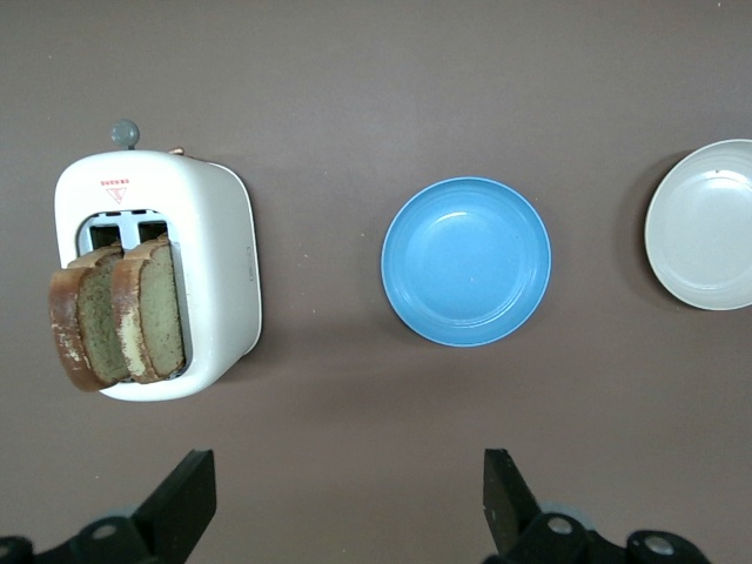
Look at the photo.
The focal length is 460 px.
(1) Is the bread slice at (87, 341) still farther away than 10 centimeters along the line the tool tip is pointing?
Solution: Yep
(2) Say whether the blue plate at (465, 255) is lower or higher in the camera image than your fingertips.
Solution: Higher
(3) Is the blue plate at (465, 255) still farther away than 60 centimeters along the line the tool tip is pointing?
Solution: Nope
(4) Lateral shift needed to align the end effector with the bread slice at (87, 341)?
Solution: 20.6 centimeters left
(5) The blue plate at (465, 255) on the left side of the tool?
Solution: Nope
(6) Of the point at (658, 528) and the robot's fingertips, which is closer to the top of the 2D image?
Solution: The robot's fingertips
